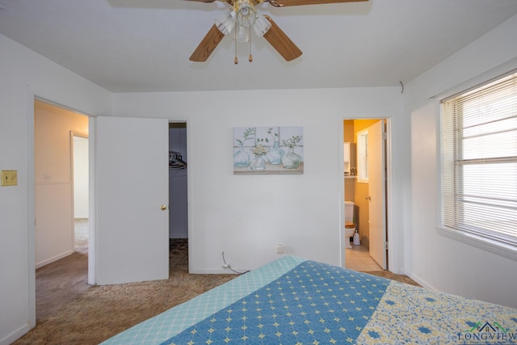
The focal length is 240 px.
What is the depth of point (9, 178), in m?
1.913
